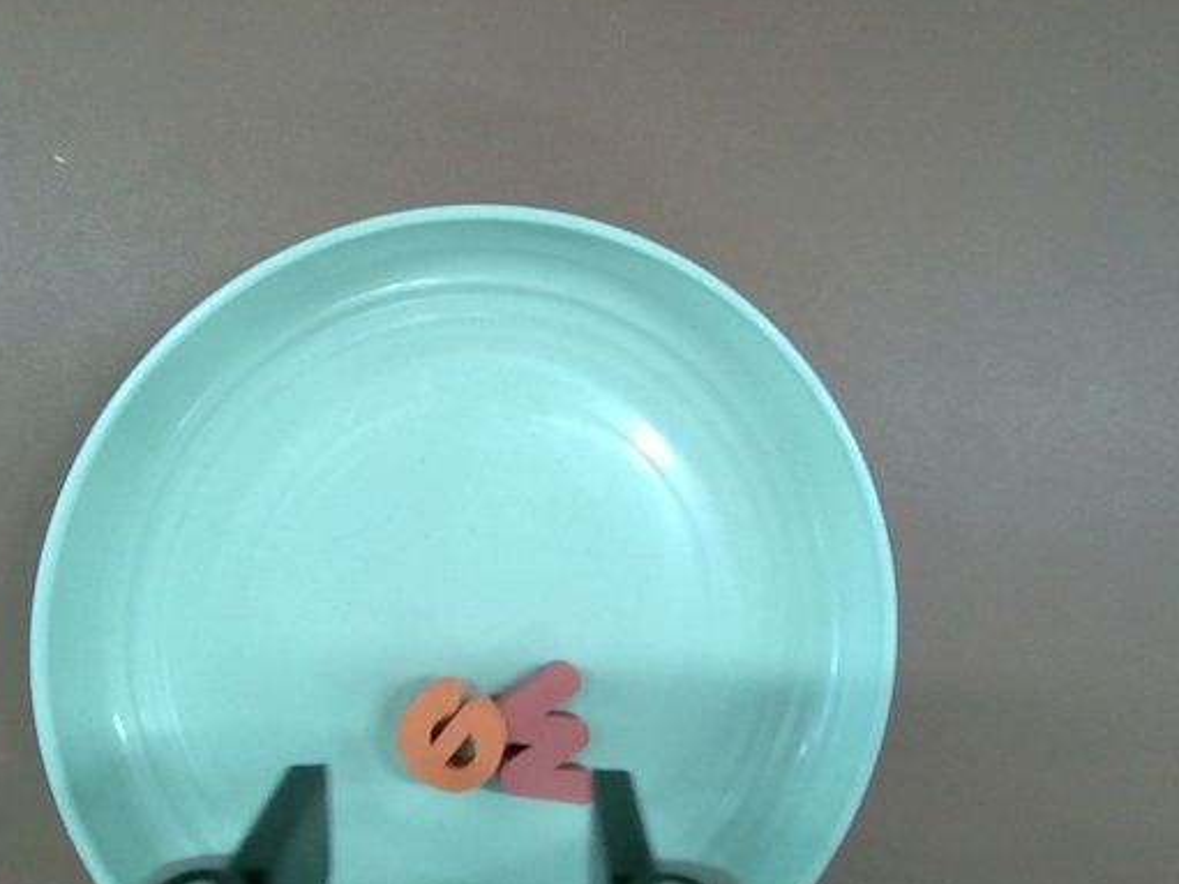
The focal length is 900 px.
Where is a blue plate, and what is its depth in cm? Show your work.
Pixel: (478, 444)
Endpoints: (73, 835), (838, 416)
Span in pixels = sqrt((838 - 73)^2 + (835 - 416)^2) = 872 px
Actual span ≈ 19.7 cm
Depth = focal length * actual span / span in pixels = 900 * 19.7 / 872 = 20.3 cm
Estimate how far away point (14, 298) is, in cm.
21.0
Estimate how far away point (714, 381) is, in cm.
22.3
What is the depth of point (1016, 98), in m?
0.253
